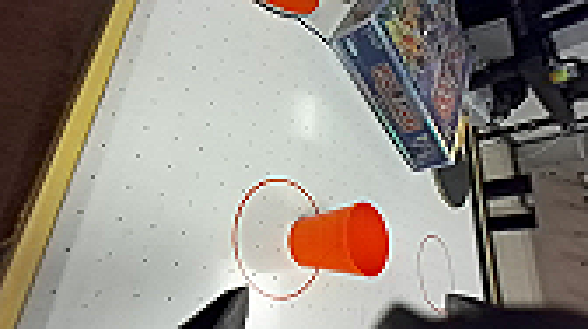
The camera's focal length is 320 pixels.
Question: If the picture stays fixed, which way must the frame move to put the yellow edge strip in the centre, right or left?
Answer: Left.

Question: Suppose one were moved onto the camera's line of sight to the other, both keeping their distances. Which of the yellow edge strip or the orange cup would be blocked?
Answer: The orange cup.

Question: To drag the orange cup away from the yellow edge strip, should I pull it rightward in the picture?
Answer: Yes.

